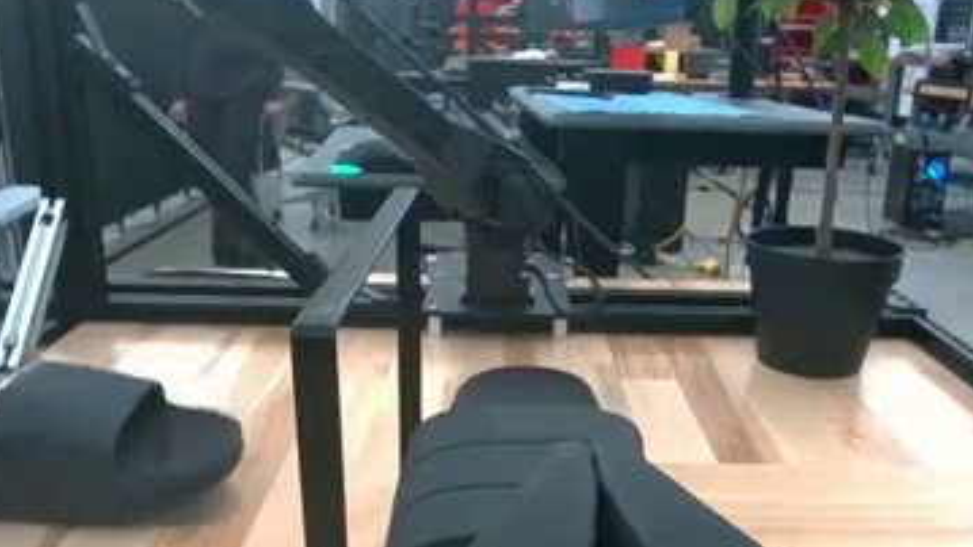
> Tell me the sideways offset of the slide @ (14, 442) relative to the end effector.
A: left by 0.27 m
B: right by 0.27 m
A
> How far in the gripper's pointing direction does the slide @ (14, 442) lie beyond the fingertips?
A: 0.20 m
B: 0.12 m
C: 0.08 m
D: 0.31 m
D
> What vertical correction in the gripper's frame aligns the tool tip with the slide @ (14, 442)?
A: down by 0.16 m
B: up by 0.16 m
A
